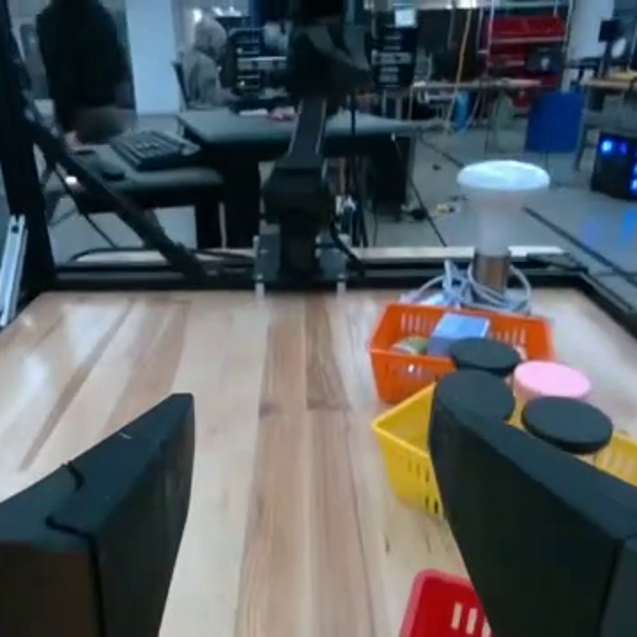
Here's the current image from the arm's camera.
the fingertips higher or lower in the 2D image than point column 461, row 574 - higher
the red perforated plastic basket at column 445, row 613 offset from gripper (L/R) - 8 centimeters to the right
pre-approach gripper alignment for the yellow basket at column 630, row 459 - 23 centimeters to the right / 16 centimeters down
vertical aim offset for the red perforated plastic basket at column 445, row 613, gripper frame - 18 centimeters down
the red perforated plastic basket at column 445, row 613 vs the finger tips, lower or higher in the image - lower
